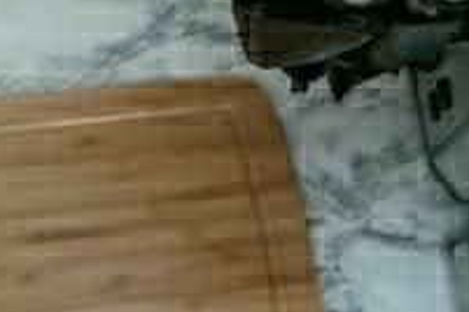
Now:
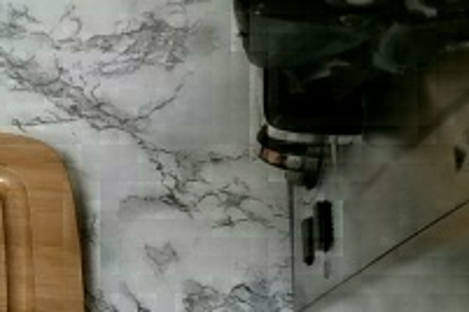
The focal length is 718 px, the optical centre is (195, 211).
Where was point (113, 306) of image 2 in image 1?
[305, 175]
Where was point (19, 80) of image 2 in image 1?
[213, 39]
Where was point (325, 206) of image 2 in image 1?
[443, 81]
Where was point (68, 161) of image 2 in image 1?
[259, 87]
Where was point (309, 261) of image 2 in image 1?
[436, 119]
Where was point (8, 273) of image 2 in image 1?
[242, 163]
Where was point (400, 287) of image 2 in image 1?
out of view
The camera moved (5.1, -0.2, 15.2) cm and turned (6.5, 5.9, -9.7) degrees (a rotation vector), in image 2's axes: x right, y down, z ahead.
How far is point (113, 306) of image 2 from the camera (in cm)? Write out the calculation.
Match in image 1: (305, 175)
Lens distortion: small
Without the rotation = (305, 175) rotated by (-6.5, -5.9, 9.7) degrees = (228, 269)
Disparity in x = 228 − 113 = 115 px
Pixels from centre = 228 − 195 = 33 px
Depth = (focal length × move right − pixels from centre × move ahead) ÷ disparity = (718 × 5.1 − 33 × 15.2) ÷ 115 = (3661.8 − 501.6) ÷ 115 = 3160.2 ÷ 115 = 27.5 cm
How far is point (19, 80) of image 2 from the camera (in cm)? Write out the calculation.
Match in image 1: (213, 39)
Lens distortion: small
Without the rotation = (213, 39) rotated by (-6.5, -5.9, 9.7) degrees = (161, 122)
Disparity in x = 161 − 19 = 142 px
Pixels from centre = 161 − 195 = -34 px
Depth = (focal length × move right − pixels from centre × move ahead) ÷ disparity = (718 × 5.1 − (-34) × 15.2) ÷ 142 = (3661.8 − (-516.8)) ÷ 142 = 4178.6 ÷ 142 = 29.4 cm
